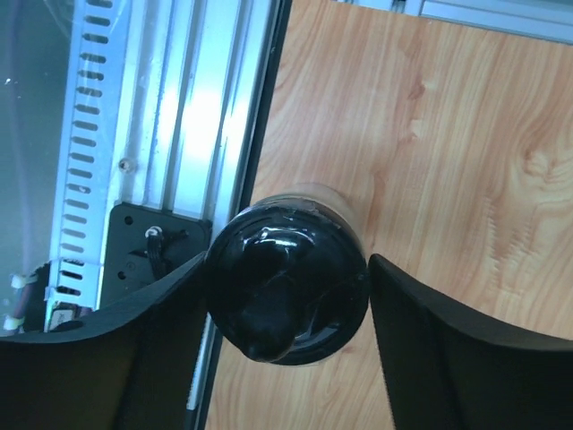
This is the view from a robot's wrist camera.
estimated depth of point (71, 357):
5.6 cm
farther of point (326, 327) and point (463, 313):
Point (326, 327)
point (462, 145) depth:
21.3 cm
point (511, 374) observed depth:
5.4 cm
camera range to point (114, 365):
6.9 cm
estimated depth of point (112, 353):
6.8 cm
